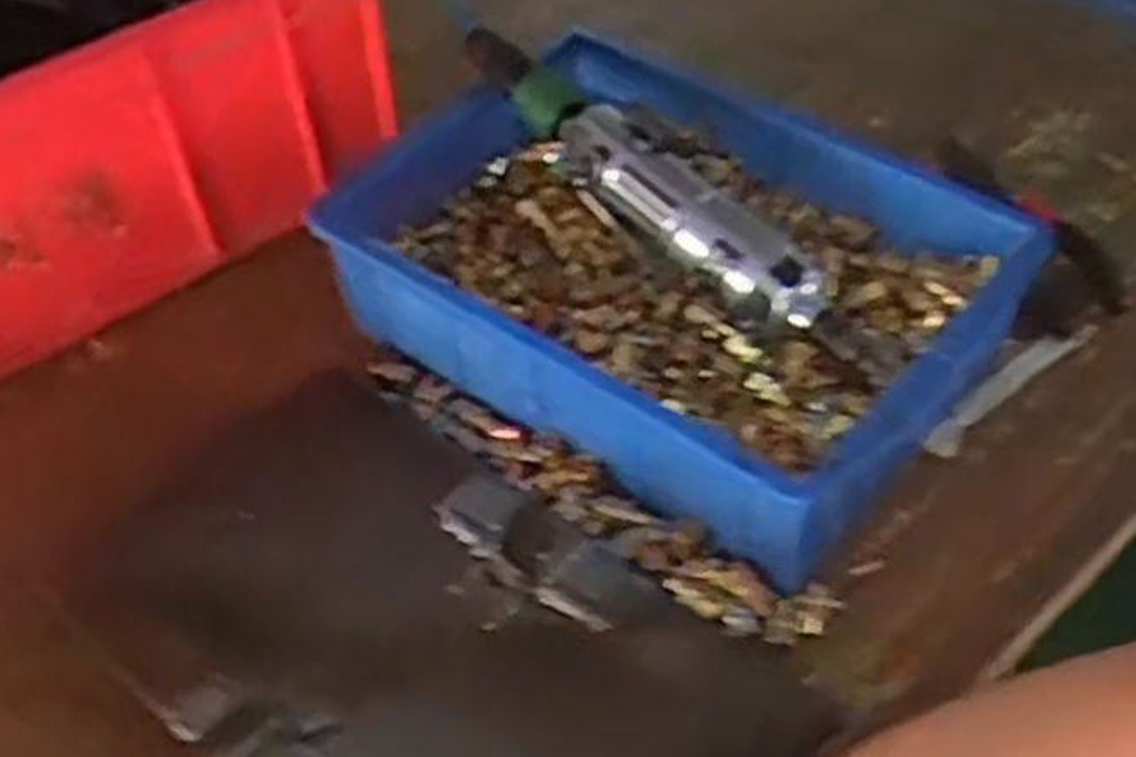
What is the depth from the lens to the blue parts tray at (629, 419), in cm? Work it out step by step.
Edge pixels: (421, 119), (935, 430)
True size parallel to the image plane ≈ 28.7 cm
Size in the image = √((935 - 421)² + (430 - 119)²) = 601 px
Focal length ≈ 1290 px
Depth = focal length × true size / size in the image = 1290 × 28.7 / 601 = 61.6 cm
